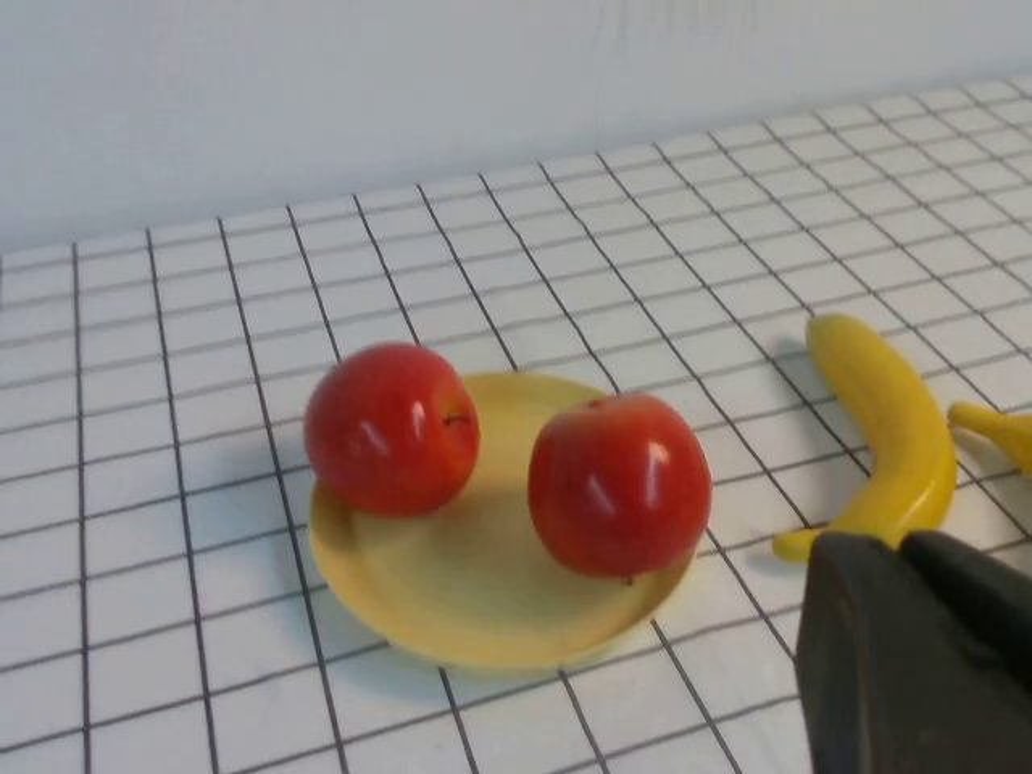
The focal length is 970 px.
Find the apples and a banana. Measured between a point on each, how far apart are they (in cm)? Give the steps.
Apples: at (391, 426), depth ≈ 42.4 cm
Banana: at (882, 437), depth ≈ 46.6 cm
Gap across the image ≈ 22.9 cm
Depth gap = 46.6 − 42.4 = 4.2 cm
Distance = √(gap across the image² + depth gap²) = √(22.9² + 4.2²) = 23.3 cm
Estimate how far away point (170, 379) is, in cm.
56.1
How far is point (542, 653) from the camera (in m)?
0.407
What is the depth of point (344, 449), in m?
0.430
